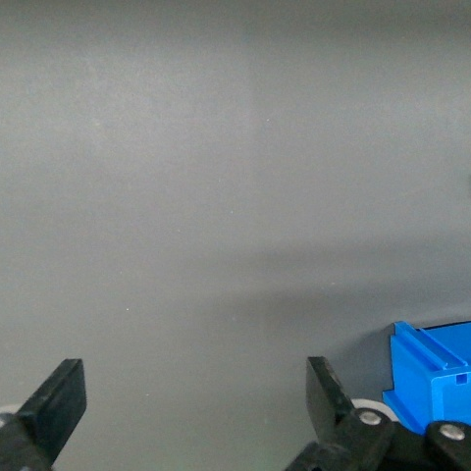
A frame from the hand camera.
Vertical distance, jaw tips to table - 39.0 centimetres
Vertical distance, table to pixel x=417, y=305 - 0.0 centimetres
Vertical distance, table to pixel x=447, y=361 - 12.0 centimetres
